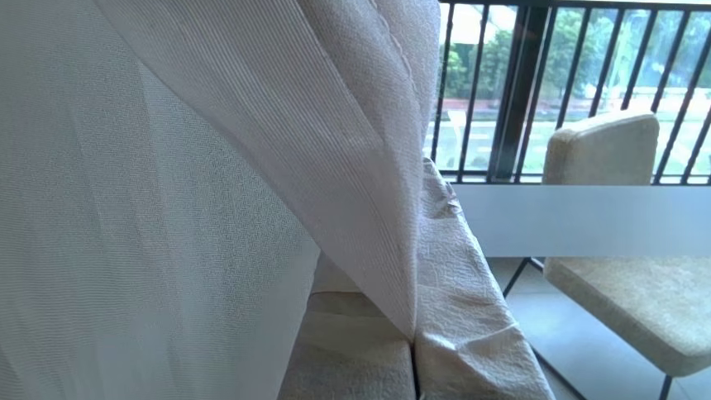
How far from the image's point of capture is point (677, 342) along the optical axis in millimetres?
1392

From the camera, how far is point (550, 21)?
6.155 feet

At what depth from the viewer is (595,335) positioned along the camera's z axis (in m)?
1.876

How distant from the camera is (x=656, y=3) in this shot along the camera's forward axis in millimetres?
1904

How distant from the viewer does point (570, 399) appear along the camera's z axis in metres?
1.677

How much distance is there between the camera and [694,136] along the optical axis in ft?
6.976

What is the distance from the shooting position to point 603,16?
1894mm
